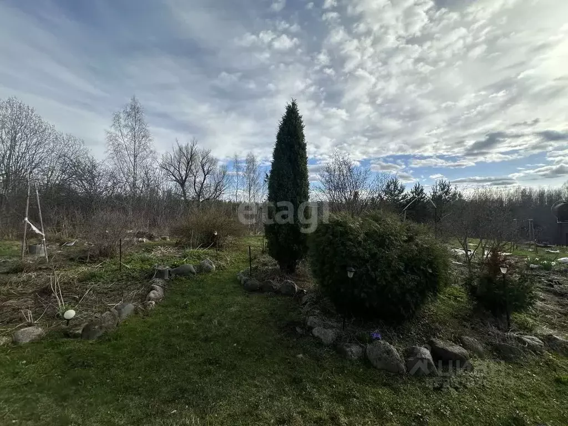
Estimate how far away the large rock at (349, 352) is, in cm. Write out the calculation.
Endpoints: (337, 349), (363, 353)
Physical size ≈ 30.7 cm
Size in pixels = √((363 − 337)² + (353 − 349)²) = 26 px
Focal length ≈ 250 px
Distance = focal length × physical size / size in pixels = 250 × 30.7 / 26 = 295.2 cm
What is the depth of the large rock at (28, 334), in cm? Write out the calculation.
Endpoints: (12, 339), (44, 329)
Physical size ≈ 40.9 cm
Size in pixels = √((44 − 12)² + (339 − 329)²) = 34 px
Distance = focal length × physical size / size in pixels = 250 × 40.9 / 34 = 300.7 cm
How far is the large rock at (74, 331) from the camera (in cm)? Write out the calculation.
Endpoints: (63, 333), (84, 328)
Physical size ≈ 27.9 cm
Size in pixels = √((84 − 63)² + (333 − 328)²) = 22 px
Distance = focal length × physical size / size in pixels = 250 × 27.9 / 22 = 317.0 cm
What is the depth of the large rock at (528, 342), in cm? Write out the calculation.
Endpoints: (517, 335), (543, 351)
Physical size ≈ 40.0 cm
Size in pixels = √((543 − 517)² + (351 − 335)²) = 31 px
Distance = focal length × physical size / size in pixels = 250 × 40.0 / 31 = 322.6 cm
